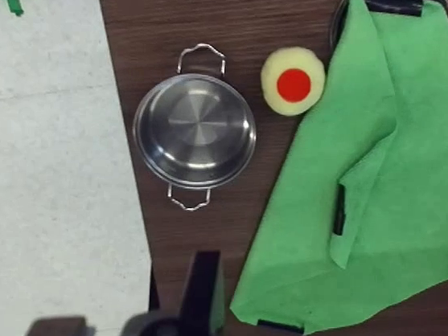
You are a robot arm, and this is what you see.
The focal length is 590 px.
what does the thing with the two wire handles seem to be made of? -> shiny metal, likely stainless steel
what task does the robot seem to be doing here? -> It looks like a tabletop manipulation task with a pot and a cloth, but the exact goal isn't clear from this frame.
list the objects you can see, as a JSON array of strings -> ["silver pot with two wire handles", "pale round item with a red circle on top", "green cloth with black patches", "dark wood-look surface", "white surface"]
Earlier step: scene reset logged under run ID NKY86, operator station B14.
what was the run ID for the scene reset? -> The run ID was NKY86.
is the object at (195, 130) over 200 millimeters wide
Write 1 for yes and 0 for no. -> 0
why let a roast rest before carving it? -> Resting lets the juices settle back into the meat so less runs out when you cut it.
